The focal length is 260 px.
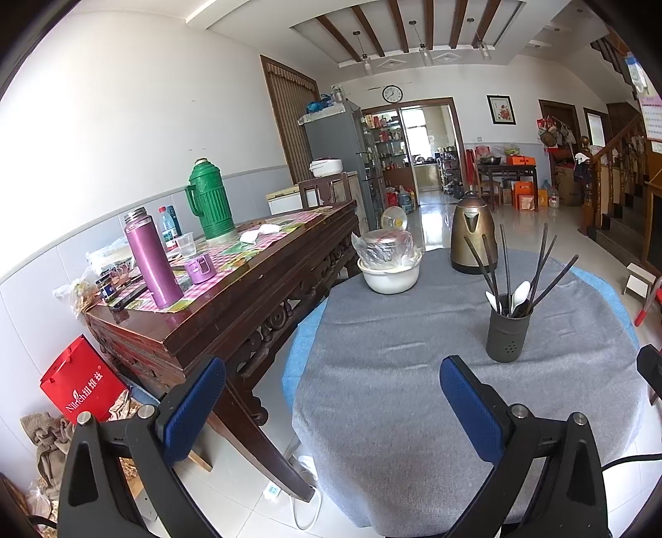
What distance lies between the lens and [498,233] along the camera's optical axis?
2428 millimetres

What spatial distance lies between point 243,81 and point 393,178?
3.12 m

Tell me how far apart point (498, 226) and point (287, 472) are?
3.31 meters

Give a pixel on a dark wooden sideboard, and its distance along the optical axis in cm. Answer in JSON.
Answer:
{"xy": [232, 298], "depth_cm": 44.0}

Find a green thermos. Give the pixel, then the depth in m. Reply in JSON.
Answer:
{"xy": [211, 203], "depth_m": 0.802}

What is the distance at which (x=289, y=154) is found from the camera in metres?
2.50

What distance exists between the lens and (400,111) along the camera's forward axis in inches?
144.16

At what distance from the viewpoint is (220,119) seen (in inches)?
61.08

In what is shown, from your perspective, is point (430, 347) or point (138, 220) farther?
point (430, 347)

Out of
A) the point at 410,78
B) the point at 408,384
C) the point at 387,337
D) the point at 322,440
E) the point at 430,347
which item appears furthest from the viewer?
the point at 410,78

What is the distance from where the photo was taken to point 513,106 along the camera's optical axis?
8.913 ft

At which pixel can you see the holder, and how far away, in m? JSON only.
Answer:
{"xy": [508, 331], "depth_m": 0.334}

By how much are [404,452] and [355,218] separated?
37.78 inches

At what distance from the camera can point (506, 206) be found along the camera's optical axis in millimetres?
3318

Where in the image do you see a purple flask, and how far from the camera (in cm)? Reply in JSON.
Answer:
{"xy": [151, 261], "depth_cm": 37.9}

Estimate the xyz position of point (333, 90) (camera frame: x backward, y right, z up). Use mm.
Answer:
(-2442, 40, 2354)

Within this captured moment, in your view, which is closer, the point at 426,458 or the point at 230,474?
the point at 426,458

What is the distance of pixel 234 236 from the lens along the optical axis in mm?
883

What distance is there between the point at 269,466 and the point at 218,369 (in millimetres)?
575

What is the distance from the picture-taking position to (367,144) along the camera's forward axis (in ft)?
10.51

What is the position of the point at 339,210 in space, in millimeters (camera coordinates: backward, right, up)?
(-921, 34, 276)
